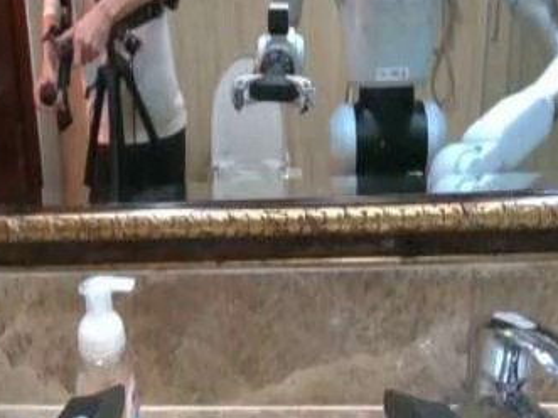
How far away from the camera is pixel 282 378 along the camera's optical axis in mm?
573

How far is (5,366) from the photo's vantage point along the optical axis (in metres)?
0.592

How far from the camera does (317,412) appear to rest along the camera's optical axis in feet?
1.895

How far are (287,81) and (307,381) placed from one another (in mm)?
263

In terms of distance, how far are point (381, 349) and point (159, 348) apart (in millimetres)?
229

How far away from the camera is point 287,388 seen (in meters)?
0.575

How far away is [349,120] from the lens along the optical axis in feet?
2.644

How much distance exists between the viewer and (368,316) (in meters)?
0.564

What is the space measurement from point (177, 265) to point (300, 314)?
130mm

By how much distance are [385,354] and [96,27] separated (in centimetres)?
65.8

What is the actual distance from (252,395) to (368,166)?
0.345 m

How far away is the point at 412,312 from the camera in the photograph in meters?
0.565

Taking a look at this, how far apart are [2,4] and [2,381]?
5.058 ft

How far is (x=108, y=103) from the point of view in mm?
1101

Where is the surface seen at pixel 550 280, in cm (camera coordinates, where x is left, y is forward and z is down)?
(-26.4, 56.5, 5.3)

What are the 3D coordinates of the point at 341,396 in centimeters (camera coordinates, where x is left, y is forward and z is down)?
(-6.3, 57.9, 14.7)

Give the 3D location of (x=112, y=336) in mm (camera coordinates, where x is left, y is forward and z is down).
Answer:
(148, 472, 84)

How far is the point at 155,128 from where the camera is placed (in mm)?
1168
